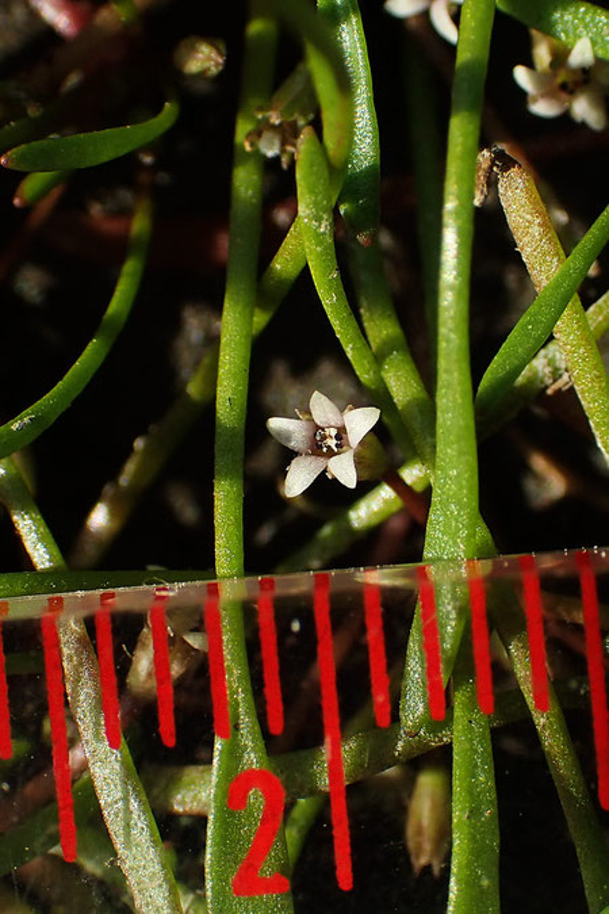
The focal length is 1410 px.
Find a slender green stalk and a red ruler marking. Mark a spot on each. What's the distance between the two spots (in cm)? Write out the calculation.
Slender green stalk: pixel (238, 305), depth ≈ 2.7 cm
Red ruler marking: pixel (332, 730), depth ≈ 2.6 cm
Offset in the image plane ≈ 0.8 cm
Depth offset = 2.7 - 2.6 = 0.1 cm
Straight-line distance = sqrt(offset in the image plane^2 + depth offset^2) = sqrt(0.8^2 + 0.1^2) = 0.8 cm
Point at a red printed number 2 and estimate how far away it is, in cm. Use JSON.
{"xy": [263, 833], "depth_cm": 2.5}
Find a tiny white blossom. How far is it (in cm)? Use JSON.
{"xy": [322, 442], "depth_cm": 2.7}
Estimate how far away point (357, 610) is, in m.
0.026
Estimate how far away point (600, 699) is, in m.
0.026
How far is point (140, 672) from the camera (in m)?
0.026
